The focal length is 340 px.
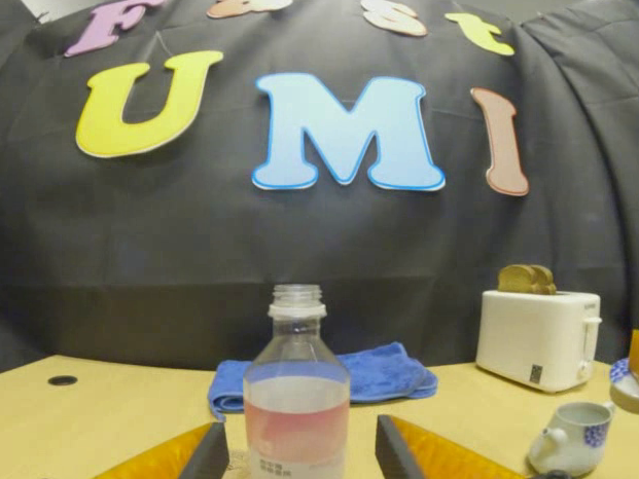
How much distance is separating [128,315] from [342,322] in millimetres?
436

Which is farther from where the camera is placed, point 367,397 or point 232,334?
point 232,334

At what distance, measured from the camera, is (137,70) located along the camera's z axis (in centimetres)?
66.7

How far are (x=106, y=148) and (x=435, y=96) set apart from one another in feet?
2.627

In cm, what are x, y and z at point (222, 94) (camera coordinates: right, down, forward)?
(-21.2, -39.1, 67.4)

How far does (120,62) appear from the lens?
2.194ft

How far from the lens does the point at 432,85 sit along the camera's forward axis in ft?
2.441

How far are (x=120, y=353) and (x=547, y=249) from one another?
3.439ft

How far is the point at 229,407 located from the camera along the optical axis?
38.1 cm

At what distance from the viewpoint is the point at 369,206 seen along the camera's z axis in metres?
0.656

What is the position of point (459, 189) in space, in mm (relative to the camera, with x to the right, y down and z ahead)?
(313, -134, 687)

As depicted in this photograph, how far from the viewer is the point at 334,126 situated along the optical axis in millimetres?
680

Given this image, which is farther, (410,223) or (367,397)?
(410,223)

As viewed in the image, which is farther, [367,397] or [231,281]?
[231,281]

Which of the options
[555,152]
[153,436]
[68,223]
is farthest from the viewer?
[555,152]

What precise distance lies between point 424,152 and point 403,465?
71.0 cm

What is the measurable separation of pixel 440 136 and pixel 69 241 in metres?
0.881

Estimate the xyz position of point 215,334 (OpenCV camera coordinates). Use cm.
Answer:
(-20.0, 20.6, 58.5)

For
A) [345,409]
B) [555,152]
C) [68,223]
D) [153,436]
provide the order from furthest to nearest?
[555,152] → [68,223] → [153,436] → [345,409]

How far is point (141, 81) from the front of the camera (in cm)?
66.1

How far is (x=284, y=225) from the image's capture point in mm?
630

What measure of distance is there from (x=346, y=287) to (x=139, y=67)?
2.702ft

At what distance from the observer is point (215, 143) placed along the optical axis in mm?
647
